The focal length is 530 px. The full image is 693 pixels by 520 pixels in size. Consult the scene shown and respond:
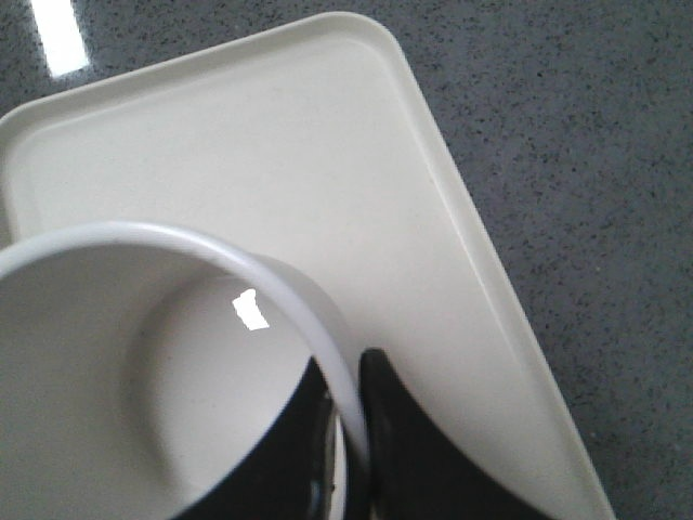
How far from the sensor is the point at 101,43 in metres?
0.294

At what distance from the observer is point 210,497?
65 mm

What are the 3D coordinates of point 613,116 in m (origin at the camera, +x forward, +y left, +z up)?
(0.286, -0.143, 0.070)

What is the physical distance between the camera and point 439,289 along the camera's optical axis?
25.5 cm

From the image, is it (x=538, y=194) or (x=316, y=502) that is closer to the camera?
(x=316, y=502)

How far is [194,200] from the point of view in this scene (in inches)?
10.52

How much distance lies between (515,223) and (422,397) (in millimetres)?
98

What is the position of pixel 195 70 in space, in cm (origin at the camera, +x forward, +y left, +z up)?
(28.2, 7.8, 9.3)

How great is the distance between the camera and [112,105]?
27.9 centimetres

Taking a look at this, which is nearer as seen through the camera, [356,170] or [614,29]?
[356,170]

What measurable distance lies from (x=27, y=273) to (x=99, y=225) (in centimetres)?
2.0

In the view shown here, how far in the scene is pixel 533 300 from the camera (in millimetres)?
257

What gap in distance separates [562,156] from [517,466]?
15.4cm

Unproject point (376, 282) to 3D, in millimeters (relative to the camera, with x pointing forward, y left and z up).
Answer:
(256, -16, -17)

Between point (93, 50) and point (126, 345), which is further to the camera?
point (93, 50)

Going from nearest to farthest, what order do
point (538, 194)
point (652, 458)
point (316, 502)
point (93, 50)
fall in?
point (316, 502), point (652, 458), point (538, 194), point (93, 50)

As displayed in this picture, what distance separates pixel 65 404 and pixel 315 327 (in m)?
0.088

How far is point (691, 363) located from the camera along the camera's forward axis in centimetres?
25.1

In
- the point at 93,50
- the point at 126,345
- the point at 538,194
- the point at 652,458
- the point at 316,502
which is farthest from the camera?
the point at 93,50

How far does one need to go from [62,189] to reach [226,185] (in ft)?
0.267

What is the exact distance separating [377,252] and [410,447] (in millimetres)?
186

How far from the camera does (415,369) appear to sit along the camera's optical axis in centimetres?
24.5

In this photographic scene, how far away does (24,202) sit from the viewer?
266 mm
